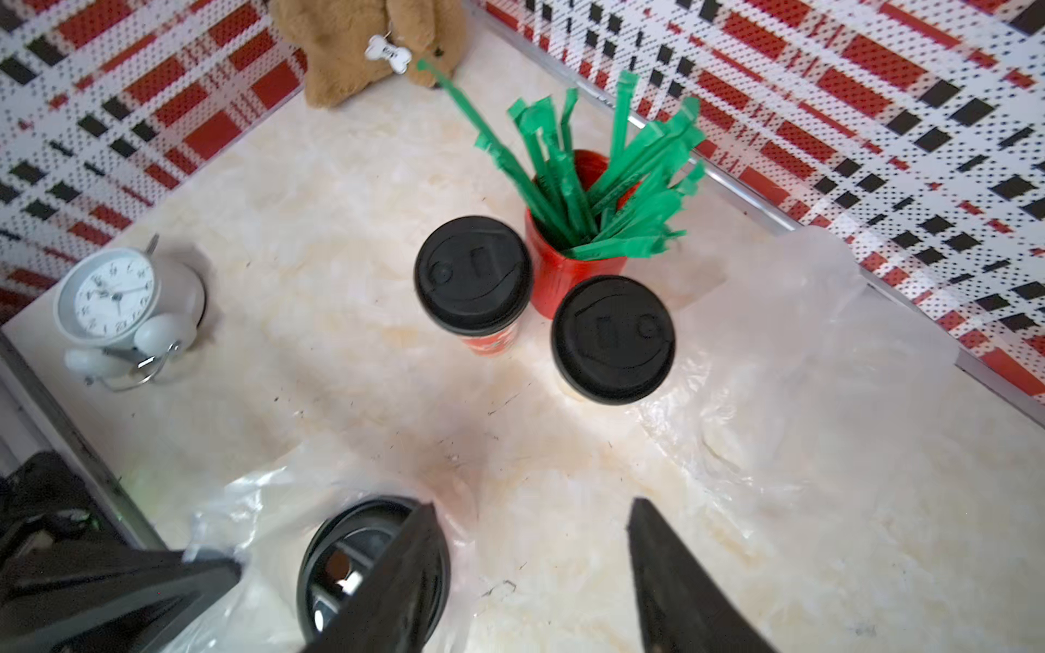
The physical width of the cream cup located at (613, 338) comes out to 0.086 m.
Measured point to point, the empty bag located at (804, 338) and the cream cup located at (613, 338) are 0.335 m apart.
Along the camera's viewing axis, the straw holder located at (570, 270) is 0.305 m out.
